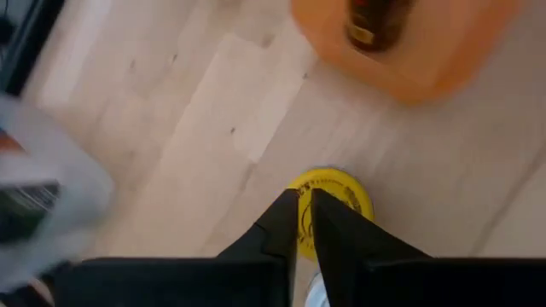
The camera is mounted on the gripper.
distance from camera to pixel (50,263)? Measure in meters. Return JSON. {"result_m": 0.279}
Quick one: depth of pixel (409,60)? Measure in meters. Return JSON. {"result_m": 0.231}
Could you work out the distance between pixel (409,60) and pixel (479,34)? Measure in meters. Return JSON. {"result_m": 0.055}
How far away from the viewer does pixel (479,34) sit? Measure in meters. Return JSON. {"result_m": 0.219}
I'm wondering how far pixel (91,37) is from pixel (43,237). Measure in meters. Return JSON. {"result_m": 0.218}
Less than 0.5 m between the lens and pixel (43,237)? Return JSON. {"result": true}
